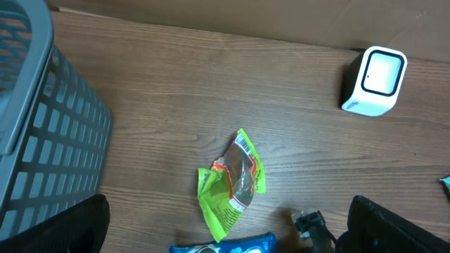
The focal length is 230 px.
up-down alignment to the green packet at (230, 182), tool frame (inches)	8 down
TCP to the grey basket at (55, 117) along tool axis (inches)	7
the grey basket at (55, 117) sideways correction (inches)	8 to the left
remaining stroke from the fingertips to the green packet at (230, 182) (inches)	10
